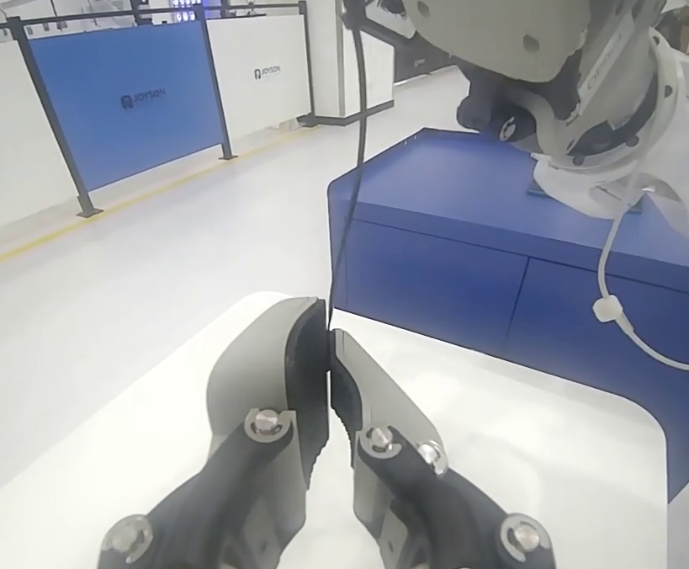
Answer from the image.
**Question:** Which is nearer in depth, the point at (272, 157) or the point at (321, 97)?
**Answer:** The point at (272, 157)

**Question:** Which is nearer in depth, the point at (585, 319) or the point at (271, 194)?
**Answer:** The point at (585, 319)

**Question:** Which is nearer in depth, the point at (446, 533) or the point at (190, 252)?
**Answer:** The point at (446, 533)

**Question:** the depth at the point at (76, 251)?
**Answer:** Approximately 2.41 m

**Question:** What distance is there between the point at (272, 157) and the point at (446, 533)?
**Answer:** Approximately 3.93 m

